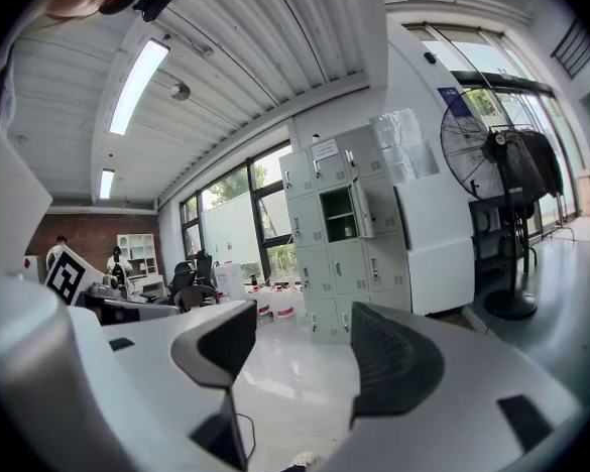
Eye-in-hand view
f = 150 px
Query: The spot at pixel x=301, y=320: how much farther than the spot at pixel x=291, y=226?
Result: around 0.26m
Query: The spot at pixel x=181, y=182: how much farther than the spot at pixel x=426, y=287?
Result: around 2.09m
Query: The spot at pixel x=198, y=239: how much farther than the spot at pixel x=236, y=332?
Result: around 3.32m
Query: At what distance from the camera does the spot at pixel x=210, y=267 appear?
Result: around 2.41m
